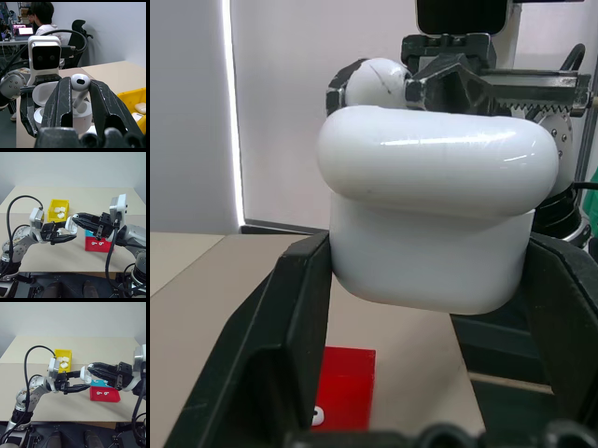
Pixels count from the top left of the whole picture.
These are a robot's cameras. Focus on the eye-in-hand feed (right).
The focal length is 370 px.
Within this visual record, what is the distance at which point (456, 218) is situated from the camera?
82mm

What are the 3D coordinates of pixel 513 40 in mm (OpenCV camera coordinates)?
(62, -82, 160)

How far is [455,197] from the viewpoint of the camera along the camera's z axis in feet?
0.248

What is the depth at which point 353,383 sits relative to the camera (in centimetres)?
32.3

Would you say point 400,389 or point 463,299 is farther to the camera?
point 400,389

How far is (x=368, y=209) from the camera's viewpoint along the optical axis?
8.7cm

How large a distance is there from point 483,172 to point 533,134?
0.53 inches

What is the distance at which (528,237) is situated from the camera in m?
0.088

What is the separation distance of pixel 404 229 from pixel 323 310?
0.027m

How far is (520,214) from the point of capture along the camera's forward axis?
7.9cm

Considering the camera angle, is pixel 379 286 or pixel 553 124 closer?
pixel 379 286

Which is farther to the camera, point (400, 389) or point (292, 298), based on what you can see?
point (400, 389)

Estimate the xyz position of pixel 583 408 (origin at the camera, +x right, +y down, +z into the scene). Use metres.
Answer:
(0.038, 0.034, 0.064)

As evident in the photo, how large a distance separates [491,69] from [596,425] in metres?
0.142

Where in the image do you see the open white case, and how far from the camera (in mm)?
[434, 216], 84 mm

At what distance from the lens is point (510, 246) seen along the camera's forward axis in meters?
0.085

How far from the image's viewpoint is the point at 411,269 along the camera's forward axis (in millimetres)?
91
